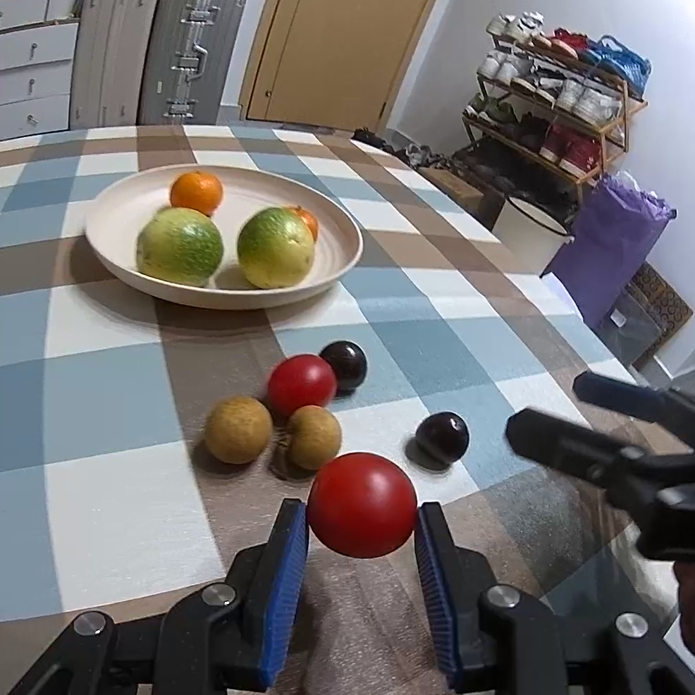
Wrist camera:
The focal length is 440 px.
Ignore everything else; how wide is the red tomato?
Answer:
3.1 cm
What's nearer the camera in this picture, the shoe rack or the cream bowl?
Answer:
The cream bowl
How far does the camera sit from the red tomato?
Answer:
11.4 cm
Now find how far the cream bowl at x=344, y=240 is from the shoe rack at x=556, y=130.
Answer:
144.9 cm
